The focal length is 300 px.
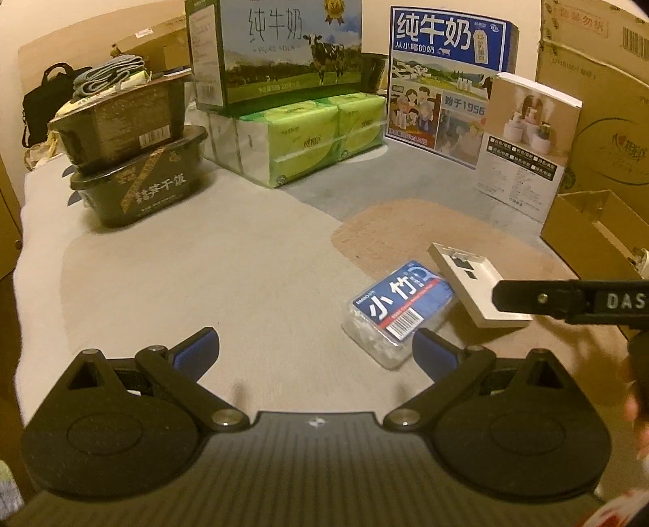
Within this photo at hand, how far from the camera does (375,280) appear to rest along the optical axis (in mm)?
271

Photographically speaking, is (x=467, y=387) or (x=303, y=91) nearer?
(x=467, y=387)

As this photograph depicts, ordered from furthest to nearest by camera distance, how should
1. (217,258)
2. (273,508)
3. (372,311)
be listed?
(217,258), (372,311), (273,508)

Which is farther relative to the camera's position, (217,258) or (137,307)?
(217,258)

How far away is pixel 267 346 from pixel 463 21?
1.756 ft

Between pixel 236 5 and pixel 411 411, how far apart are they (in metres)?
0.428

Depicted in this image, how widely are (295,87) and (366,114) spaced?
126mm

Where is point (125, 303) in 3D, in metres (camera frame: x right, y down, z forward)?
(-0.182, 0.045, 0.246)

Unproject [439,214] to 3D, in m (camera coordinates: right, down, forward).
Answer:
(0.154, -0.054, 0.357)

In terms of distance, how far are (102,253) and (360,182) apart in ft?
1.165

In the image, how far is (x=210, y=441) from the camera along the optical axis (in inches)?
2.01

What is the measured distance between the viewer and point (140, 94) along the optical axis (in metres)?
0.272

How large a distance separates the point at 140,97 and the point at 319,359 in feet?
1.115

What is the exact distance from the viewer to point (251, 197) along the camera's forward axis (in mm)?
386

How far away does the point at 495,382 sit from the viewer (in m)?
0.078

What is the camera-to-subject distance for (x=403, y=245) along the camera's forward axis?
0.308 meters

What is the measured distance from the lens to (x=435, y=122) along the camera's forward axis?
1.572 feet

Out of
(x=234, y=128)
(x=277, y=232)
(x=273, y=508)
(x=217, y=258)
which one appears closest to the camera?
(x=273, y=508)

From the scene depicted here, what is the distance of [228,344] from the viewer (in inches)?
8.60

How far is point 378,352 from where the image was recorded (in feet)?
0.669

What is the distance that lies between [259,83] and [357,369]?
374mm

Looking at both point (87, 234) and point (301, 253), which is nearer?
point (301, 253)

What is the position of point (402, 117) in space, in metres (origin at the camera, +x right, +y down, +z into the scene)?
(0.165, -0.269, 0.525)
